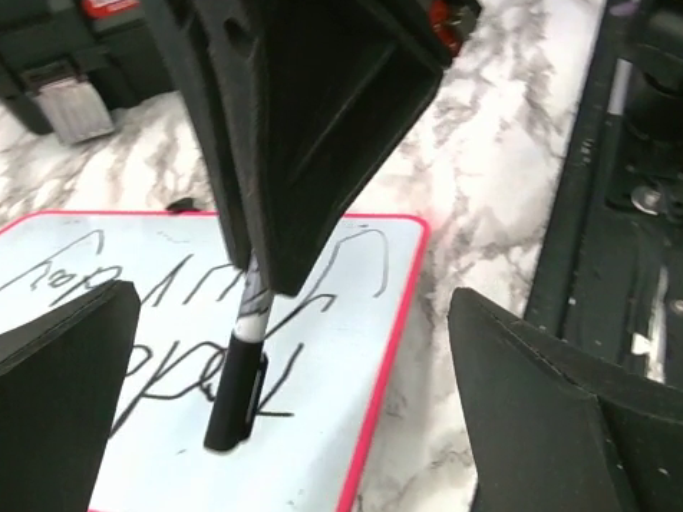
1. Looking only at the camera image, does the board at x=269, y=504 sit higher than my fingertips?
No.
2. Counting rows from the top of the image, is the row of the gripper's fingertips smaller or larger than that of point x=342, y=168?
The row number is larger for the gripper's fingertips.
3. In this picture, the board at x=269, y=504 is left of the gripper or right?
I'm going with left.
